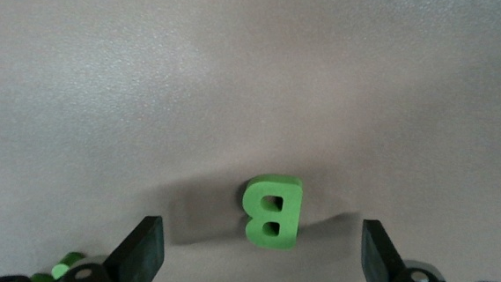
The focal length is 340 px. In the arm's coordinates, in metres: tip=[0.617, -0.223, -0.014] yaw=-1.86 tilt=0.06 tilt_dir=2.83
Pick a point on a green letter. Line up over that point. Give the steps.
Green letter: at (273, 196)
Where the gripper would land: (263, 235)
Error right in the picture ≈ 0.006 m
Error up in the picture ≈ 0.024 m
Picture right, in the arm's axes = (cos(yaw), sin(yaw)) = (cos(-1.86), sin(-1.86)) = (-0.285, -0.958)
Picture up, in the arm's axes = (-sin(yaw), cos(yaw)) = (0.958, -0.285)
Move = error right × picture right + error up × picture up = 0.006 × (-0.285, -0.958) + 0.024 × (0.958, -0.285) = (0.021, -0.013) m
Goal = tip + move = (0.617, -0.223) + (0.021, -0.013) = (0.638, -0.236) m
Distance to move = √(0.021² + (-0.013)²) = 0.025 m
Lined up before moving (within 0.02 m)? 0.025 ≥ 0.02, so no
